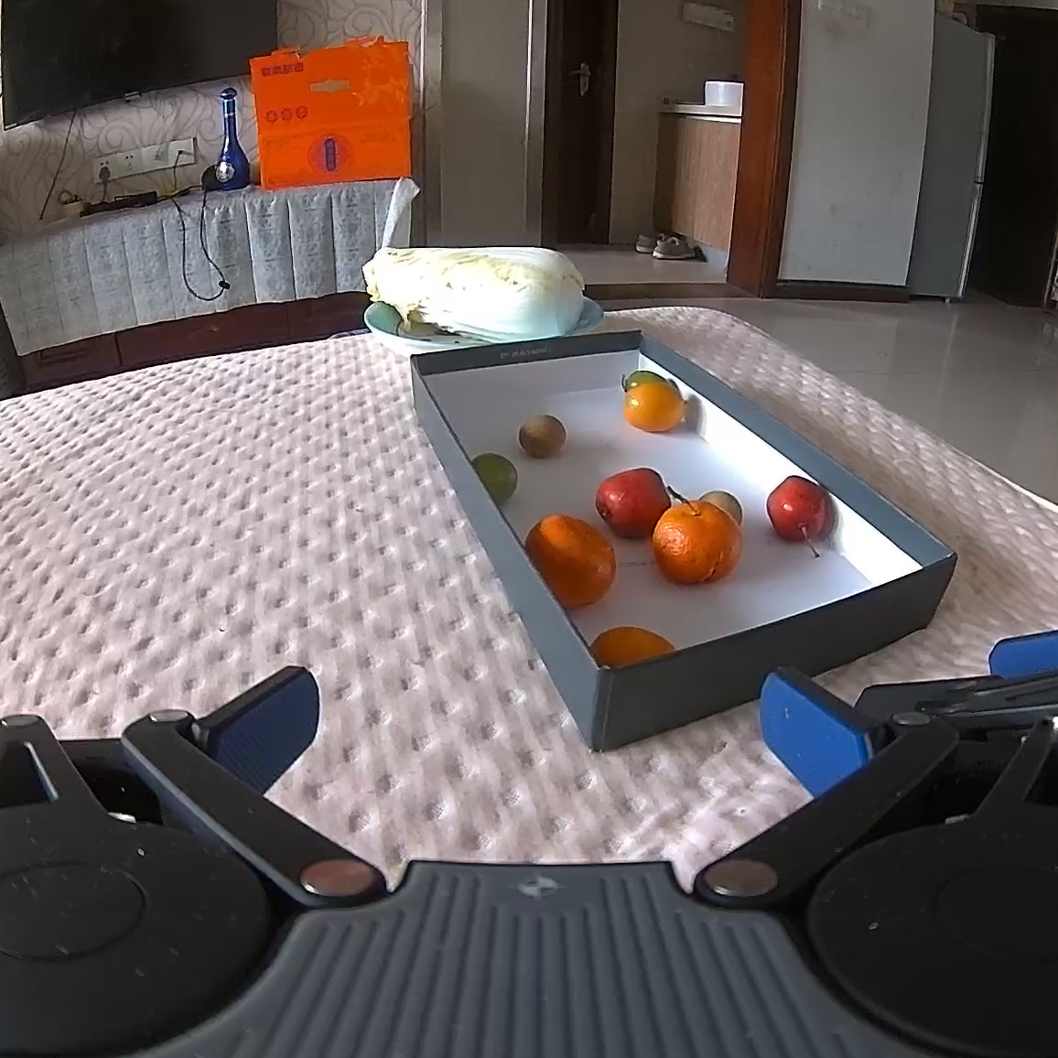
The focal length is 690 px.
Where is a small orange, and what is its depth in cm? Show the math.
Pixel: (570, 554)
Edge pixels: (547, 517), (601, 598)
Size in pixels = sqrt((601 - 547)^2 + (598 - 517)^2) = 97 px
True size: about 4.0 cm
Distance = focal length * true size / size in pixels = 690 * 4.0 / 97 = 28.5 cm
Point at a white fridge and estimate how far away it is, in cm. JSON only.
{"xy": [962, 79], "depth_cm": 230.3}
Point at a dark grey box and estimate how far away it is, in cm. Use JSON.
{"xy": [616, 707], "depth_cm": 21.4}
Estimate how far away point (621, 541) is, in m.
0.33
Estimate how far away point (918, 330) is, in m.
2.52
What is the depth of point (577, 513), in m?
0.35
